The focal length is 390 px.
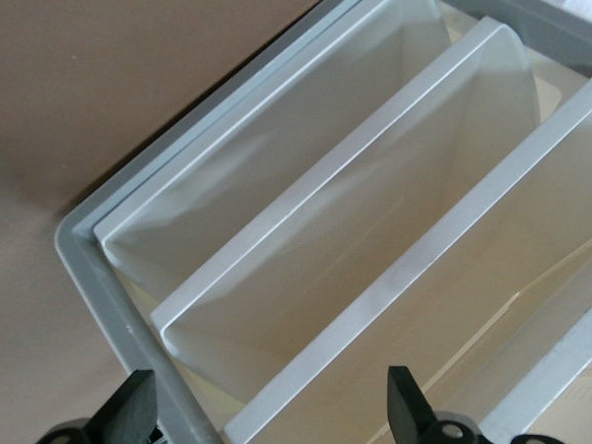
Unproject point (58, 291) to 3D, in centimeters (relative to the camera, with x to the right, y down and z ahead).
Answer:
(-16.8, 4.9, 27.6)

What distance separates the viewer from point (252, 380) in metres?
0.24

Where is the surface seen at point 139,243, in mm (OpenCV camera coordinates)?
(-96, 13, 242)

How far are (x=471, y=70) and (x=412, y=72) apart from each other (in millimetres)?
51

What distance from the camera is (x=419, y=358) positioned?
0.49 m

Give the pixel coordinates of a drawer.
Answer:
(377, 325)

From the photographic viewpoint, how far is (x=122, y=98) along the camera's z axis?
207mm

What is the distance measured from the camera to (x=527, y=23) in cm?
21.5

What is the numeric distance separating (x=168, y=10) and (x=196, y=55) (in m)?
0.03

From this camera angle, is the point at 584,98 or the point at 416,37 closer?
the point at 584,98

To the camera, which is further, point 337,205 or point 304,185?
point 337,205

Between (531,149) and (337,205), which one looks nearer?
(531,149)

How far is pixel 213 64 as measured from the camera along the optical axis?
0.23 meters

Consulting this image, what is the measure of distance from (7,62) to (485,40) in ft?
0.78

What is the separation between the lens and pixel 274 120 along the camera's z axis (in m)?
0.25

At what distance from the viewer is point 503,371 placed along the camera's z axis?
0.619 feet

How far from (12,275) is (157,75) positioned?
0.15 metres

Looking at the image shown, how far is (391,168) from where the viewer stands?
0.822 ft
